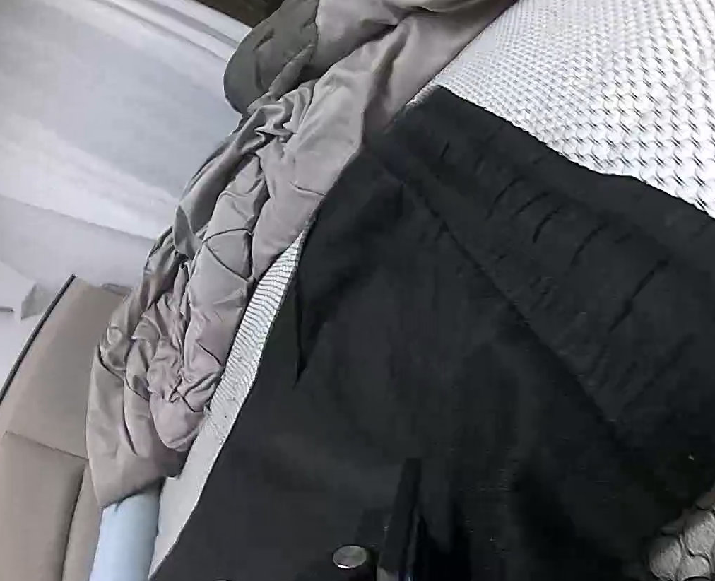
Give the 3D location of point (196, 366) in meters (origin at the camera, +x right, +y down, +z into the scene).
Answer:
(-0.335, 0.140, 0.845)

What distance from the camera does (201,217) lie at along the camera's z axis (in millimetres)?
899

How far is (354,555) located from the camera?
0.07 m

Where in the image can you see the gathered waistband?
[617,276]

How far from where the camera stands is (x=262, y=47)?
734mm

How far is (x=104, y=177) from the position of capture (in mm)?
2039

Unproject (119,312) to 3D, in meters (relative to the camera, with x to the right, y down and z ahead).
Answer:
(-0.677, 0.032, 1.101)

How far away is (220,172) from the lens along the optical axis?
2.675 feet

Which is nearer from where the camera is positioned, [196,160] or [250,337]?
[250,337]

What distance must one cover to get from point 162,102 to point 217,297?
1.58m

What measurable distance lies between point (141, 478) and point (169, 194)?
1.59m

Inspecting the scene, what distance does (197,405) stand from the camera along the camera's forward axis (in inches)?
32.93

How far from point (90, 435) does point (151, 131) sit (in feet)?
4.98

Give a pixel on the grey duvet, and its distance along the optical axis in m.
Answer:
(270,234), 0.758 m

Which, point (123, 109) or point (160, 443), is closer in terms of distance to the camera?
point (160, 443)

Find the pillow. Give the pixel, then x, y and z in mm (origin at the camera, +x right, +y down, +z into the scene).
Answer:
[118, 574], at (-657, 648, 805)

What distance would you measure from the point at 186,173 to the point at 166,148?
179mm

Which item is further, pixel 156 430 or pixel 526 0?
pixel 156 430

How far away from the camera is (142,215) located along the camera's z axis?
6.955 feet

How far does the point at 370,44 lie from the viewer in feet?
1.89
